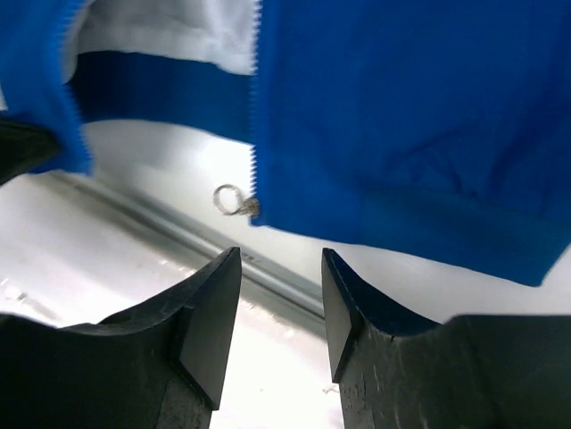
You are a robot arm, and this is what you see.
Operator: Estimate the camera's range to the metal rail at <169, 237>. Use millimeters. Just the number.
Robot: 265
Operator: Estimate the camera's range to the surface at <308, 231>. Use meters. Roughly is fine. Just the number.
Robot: 0.22
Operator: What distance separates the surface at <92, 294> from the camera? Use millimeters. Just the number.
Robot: 312
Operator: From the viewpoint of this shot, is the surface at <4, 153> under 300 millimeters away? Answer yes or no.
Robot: Yes
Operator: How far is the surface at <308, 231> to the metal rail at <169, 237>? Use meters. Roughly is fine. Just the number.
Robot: 0.11
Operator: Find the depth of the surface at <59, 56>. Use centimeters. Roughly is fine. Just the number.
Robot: 15
